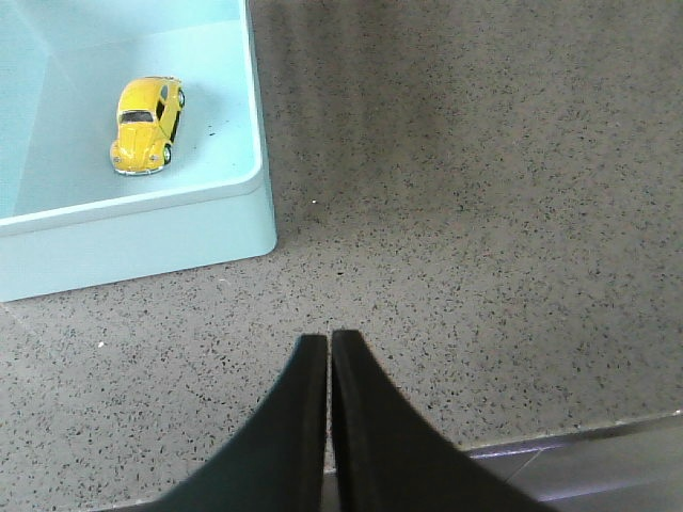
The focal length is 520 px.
Question: If a curtain were drawn across the photo starting from the left edge, would the yellow beetle be hidden before the centre is?
Answer: Yes.

Question: From which side should air be blown at the yellow beetle to move it toward the photo's middle, left or right?
Answer: Left.

Question: To blur out the part of the blue box at (81, 224) for privacy, which half of the image should I blur, left or right?
Answer: Left.

